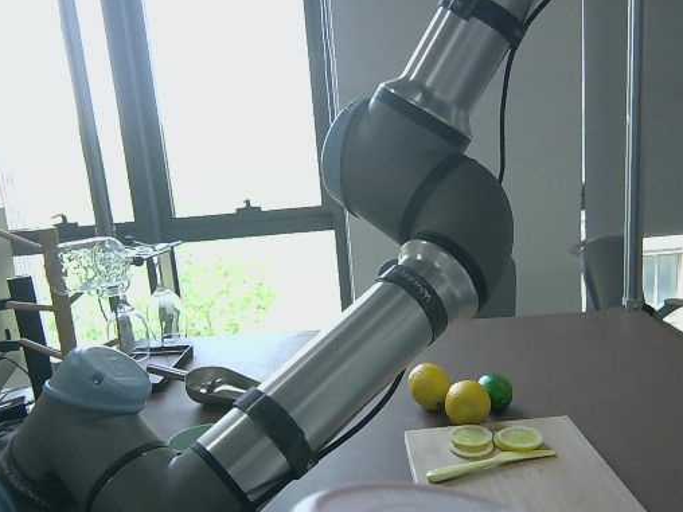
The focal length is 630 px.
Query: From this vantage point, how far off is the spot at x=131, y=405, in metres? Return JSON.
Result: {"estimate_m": 0.523}
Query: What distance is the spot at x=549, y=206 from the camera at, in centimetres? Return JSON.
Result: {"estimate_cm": 246.9}
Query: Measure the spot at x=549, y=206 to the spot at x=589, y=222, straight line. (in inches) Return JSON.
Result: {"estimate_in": 7.2}
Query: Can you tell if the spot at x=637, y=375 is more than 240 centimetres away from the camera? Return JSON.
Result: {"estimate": false}
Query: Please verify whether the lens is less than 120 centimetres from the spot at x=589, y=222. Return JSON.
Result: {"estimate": false}
